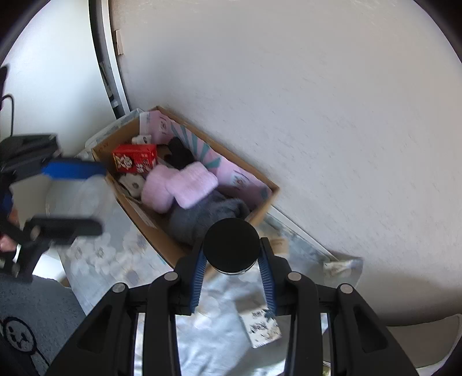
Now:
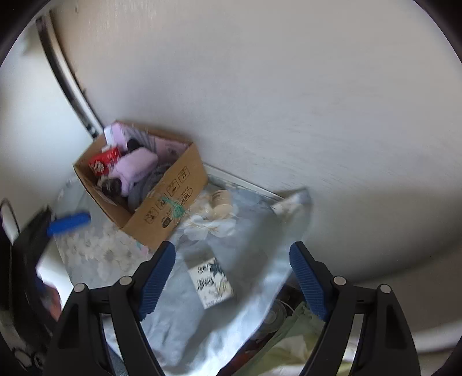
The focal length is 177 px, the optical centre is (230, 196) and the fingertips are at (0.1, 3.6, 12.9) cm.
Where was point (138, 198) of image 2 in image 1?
[190, 228]
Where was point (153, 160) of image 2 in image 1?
[213, 186]
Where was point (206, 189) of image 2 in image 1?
[260, 226]
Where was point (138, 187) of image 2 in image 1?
[191, 215]
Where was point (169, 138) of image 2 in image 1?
[243, 168]
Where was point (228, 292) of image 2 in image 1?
[278, 336]
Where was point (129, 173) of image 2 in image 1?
[188, 198]
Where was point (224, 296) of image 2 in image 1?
[274, 338]
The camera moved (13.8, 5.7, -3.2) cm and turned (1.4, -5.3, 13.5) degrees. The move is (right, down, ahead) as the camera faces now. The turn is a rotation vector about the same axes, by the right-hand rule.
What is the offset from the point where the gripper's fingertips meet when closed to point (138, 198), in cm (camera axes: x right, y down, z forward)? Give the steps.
In image 1: (190, 228)
Lens distortion: too large to triangulate
Depth by eye ≈ 27.4 cm
Right of the camera ≈ -15.8 cm
Down from the camera ≈ 0.4 cm
From the fingertips = (right, down, depth) − fingertips = (-15.8, 0.4, 27.4) − (0.1, 3.6, 12.9) = (-15.9, -3.2, 14.5) cm
Would closing now pinch that exact spot? no
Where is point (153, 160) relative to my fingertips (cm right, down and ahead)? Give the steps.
In image 1: (213, 186)
Lens distortion: too large to triangulate
Depth by eye ≈ 29.3 cm
Right of the camera ≈ -13.9 cm
Down from the camera ≈ -6.3 cm
From the fingertips = (right, down, depth) − fingertips = (-13.9, -6.3, 29.3) − (0.1, 3.6, 12.9) = (-14.0, -9.9, 16.4) cm
Would closing now pinch that exact spot? no
